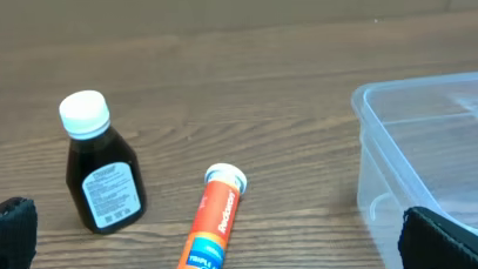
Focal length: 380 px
Q1. To switch this shot from landscape to portrait, suppose you rotate it a quarter turn to the right, clockwise. Would the dark bottle at (105, 180) then sit below or above the orange tube at (201, 260)?
A1. above

Q2. After rotating the image 360 degrees, does the white cap at (83, 112) appear to the left of the orange tube at (201, 260)?
A2. yes

